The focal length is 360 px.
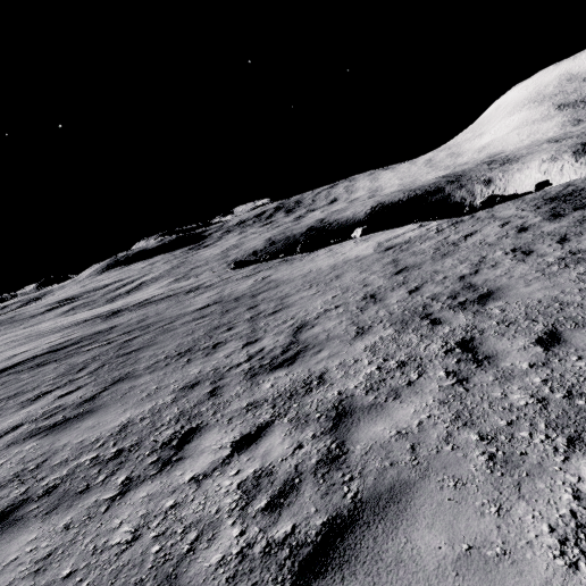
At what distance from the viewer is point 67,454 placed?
5402 millimetres

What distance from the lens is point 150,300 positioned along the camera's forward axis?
22990mm

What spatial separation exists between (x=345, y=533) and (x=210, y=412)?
3.20 meters

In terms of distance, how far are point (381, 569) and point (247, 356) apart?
5.51 meters

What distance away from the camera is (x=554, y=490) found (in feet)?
8.68

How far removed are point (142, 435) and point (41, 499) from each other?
1.27m

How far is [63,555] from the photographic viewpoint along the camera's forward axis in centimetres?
346

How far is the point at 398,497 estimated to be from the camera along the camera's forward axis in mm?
2990

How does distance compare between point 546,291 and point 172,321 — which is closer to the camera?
point 546,291

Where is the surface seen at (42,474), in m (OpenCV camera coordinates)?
(-3.32, 2.41, 5.05)

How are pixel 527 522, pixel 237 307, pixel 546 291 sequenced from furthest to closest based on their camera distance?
pixel 237 307
pixel 546 291
pixel 527 522

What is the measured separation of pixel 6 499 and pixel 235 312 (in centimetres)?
806

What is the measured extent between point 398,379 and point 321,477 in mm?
1889

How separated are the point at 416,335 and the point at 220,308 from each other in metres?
8.96

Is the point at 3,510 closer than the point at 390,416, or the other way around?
the point at 390,416

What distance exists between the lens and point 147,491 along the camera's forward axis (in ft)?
13.3

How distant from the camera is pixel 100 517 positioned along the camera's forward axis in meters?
3.85

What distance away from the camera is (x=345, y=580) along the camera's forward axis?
2.45m

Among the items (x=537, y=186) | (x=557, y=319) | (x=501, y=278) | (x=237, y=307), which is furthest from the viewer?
(x=537, y=186)

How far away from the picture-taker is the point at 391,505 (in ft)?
9.62

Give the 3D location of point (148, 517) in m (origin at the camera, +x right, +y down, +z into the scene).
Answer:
(-1.40, 2.17, 3.64)

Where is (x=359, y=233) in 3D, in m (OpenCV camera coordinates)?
(4.45, -3.99, 24.00)

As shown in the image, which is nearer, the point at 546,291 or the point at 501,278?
the point at 546,291
